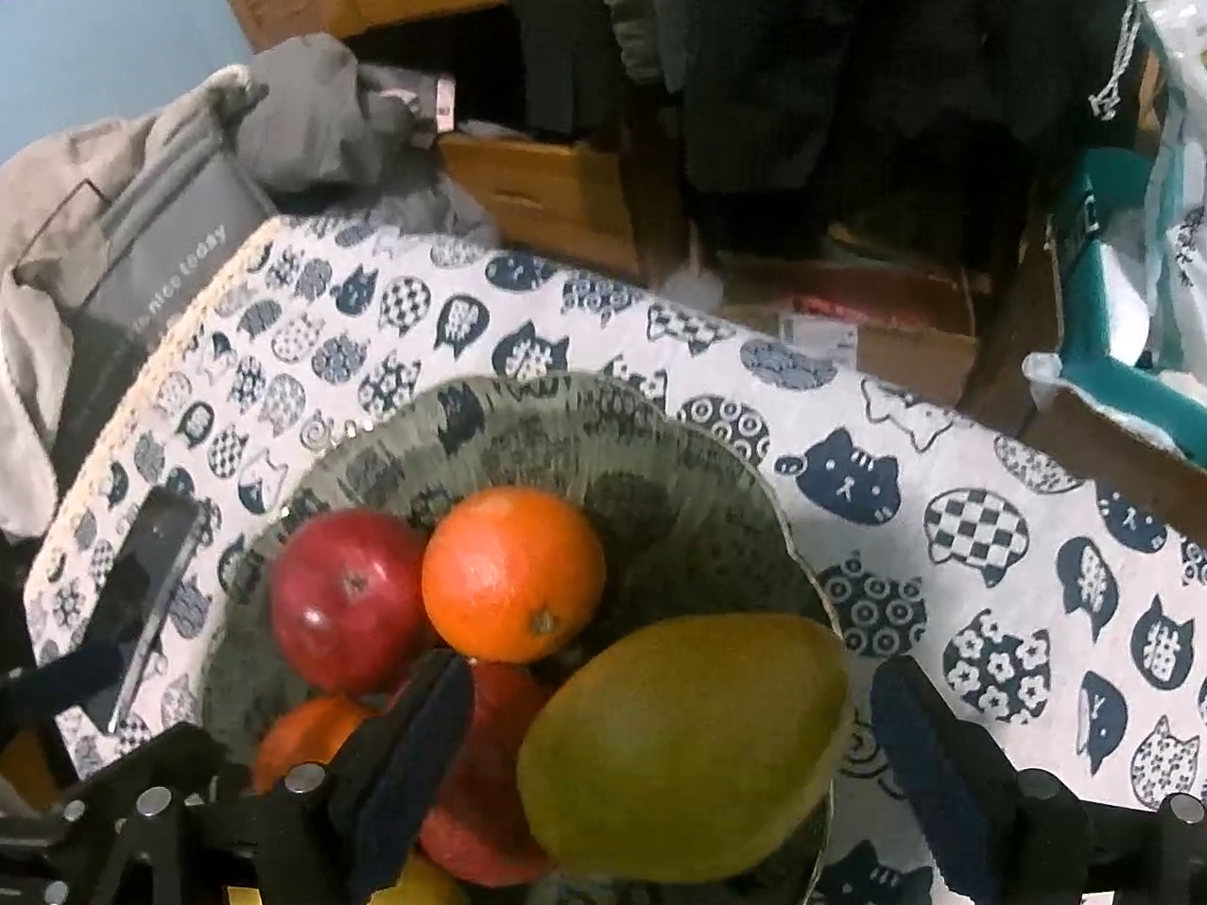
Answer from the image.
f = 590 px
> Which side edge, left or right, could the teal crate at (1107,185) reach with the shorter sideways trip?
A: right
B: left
A
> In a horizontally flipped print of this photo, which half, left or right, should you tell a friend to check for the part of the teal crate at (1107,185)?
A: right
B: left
B
